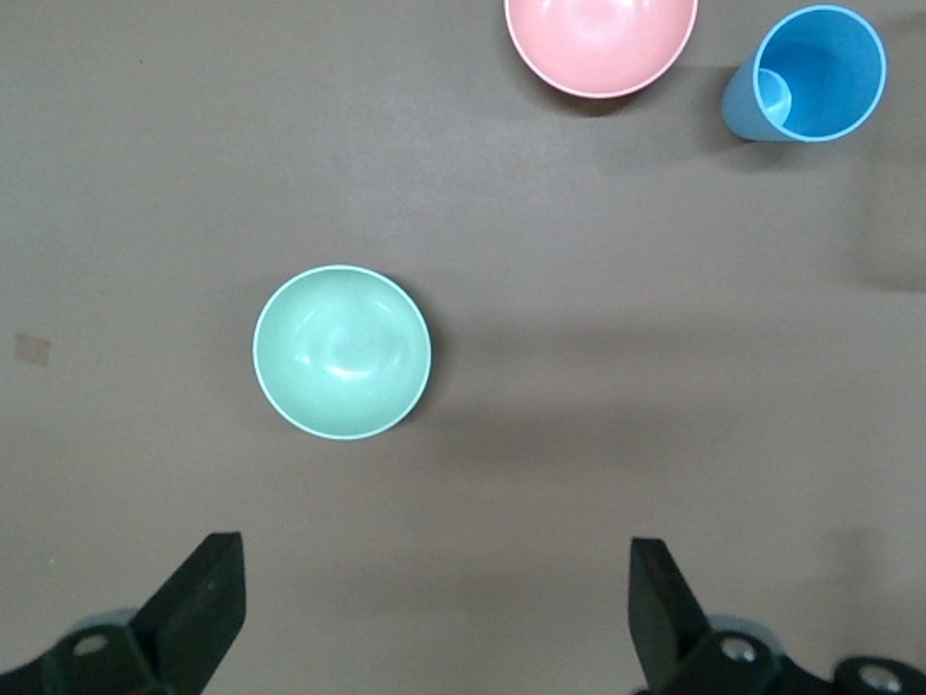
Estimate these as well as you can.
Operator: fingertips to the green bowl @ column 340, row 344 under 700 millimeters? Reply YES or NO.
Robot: YES
